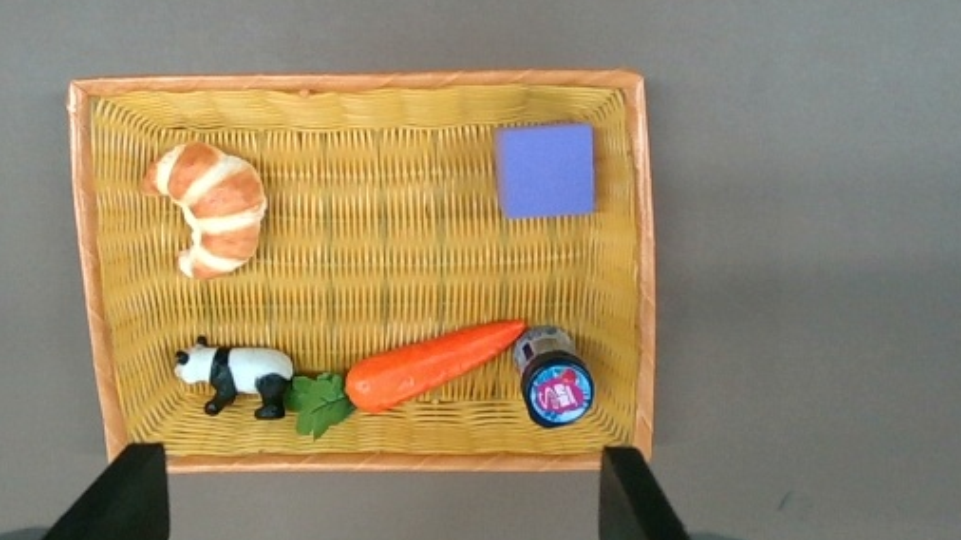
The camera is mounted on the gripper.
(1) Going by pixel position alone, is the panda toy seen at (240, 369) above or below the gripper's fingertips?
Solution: The panda toy seen at (240, 369) appears above the gripper's fingertips in the picture.
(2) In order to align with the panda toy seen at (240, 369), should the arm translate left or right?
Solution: Easy: left.
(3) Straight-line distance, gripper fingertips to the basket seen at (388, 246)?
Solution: approx 41.1 centimetres
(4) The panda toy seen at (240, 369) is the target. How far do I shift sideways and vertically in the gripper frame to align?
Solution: Shift 13.3 centimetres left and 9.0 centimetres down.
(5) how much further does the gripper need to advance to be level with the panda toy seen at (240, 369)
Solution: Around 38.2 centimetres forward.
